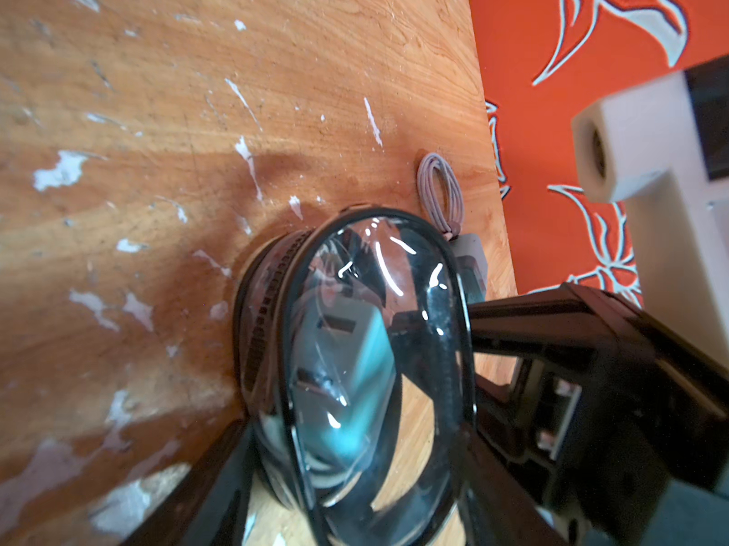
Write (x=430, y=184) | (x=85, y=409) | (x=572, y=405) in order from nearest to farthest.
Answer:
(x=85, y=409)
(x=572, y=405)
(x=430, y=184)

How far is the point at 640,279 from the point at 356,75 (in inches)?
6.56

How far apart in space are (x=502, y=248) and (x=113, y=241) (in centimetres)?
47.7

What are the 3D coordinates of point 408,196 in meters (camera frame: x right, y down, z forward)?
(0.031, -0.052, 0.218)

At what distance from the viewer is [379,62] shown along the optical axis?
0.660 feet

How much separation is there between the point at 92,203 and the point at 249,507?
0.306 feet

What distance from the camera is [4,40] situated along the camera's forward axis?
61 mm

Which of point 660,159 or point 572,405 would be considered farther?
point 572,405

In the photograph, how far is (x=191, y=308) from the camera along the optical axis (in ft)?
0.289

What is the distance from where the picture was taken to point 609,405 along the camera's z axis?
11.6cm

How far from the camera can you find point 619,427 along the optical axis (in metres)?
0.115

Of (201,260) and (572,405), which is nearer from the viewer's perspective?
(201,260)

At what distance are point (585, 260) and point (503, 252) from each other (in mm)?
181

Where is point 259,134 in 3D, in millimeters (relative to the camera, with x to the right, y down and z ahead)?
(-40, -50, 114)

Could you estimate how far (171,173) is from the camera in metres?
0.086

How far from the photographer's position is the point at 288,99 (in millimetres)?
128

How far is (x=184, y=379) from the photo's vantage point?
85 millimetres

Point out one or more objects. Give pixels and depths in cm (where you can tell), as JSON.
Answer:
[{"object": "loose coiled cable", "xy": [439, 193]}, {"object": "grey-looking adapter block", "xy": [469, 264], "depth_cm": 23.8}, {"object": "black-rimmed clear case", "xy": [375, 360]}]
